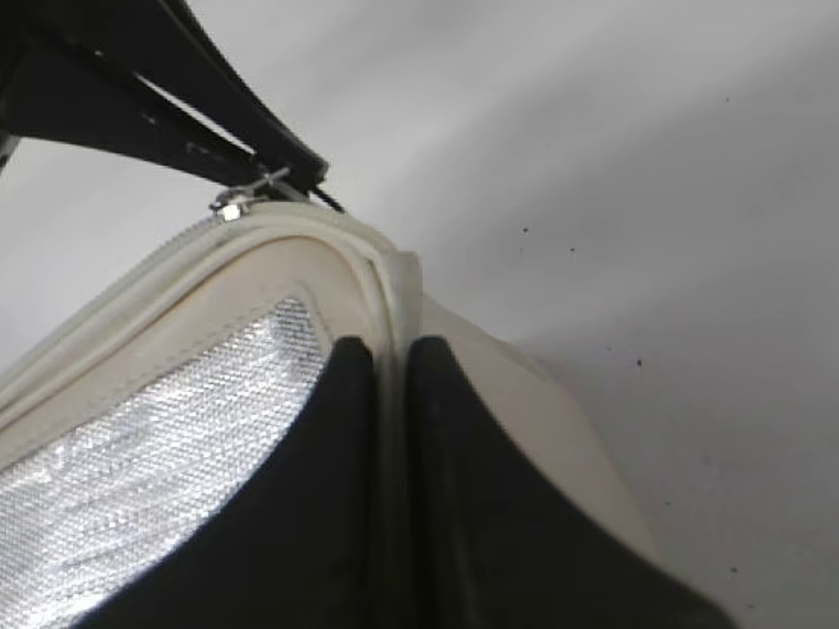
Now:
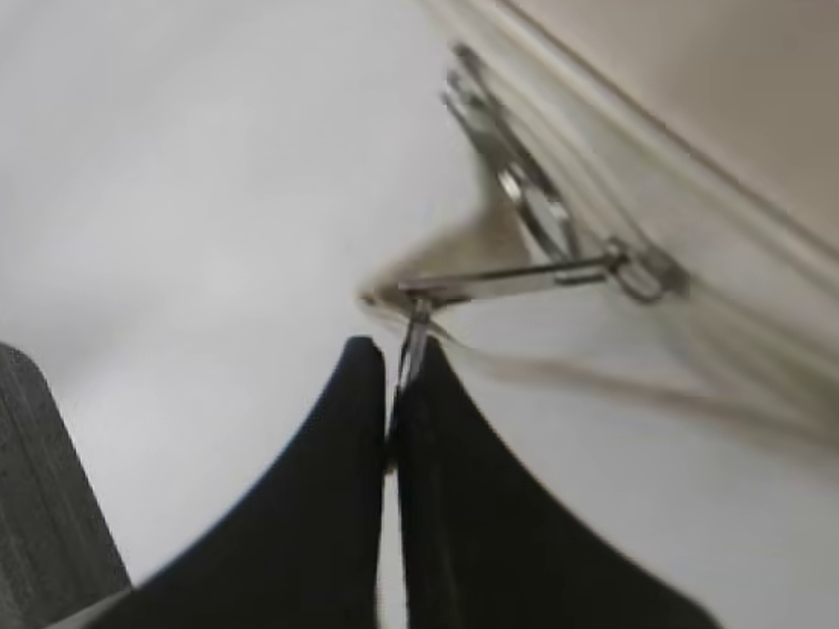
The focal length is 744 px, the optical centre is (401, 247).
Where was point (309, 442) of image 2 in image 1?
on the gripper
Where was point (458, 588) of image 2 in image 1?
on the gripper
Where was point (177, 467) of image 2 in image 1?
out of view
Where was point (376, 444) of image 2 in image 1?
on the gripper
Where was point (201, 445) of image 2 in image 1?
out of view
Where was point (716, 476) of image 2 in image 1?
out of view
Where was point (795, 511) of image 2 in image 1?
out of view
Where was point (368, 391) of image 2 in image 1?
on the gripper
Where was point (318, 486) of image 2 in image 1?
on the gripper
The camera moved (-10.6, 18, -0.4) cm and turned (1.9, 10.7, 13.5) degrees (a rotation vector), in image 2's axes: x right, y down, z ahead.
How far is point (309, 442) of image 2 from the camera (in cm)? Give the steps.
In image 1: it moves with the camera, so can't triangulate
Depth ≈ 8.8 cm
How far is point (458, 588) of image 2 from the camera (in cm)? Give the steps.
In image 1: it moves with the camera, so can't triangulate
Depth ≈ 6.0 cm
